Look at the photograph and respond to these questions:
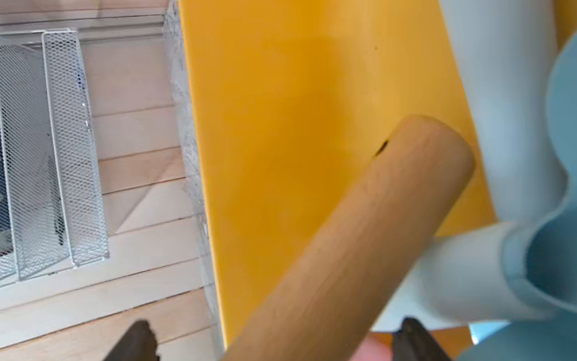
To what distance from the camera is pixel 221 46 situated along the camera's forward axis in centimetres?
15.3

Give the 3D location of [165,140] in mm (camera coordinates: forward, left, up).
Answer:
(745, 224, 70)

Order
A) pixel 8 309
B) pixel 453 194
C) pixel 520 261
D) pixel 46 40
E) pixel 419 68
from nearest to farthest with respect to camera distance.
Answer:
pixel 520 261
pixel 453 194
pixel 419 68
pixel 46 40
pixel 8 309

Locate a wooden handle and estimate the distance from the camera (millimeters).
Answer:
(352, 250), 97 millimeters

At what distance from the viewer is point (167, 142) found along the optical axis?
0.746 m

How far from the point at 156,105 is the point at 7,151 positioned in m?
0.234

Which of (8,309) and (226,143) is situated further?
(8,309)

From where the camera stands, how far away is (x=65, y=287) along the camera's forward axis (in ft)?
2.322

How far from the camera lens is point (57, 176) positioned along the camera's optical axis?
62.8 centimetres

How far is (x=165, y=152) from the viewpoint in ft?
2.449

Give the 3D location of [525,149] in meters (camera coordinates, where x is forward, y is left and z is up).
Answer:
(0.088, -0.049, 0.007)

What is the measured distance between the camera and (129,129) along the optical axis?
0.720 m

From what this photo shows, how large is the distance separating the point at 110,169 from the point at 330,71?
25.20 inches

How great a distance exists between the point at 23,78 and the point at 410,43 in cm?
67.0

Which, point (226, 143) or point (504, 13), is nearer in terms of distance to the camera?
point (504, 13)

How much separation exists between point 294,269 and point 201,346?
75.2 centimetres

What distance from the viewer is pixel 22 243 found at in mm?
637

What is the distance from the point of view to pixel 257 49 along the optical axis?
0.514ft
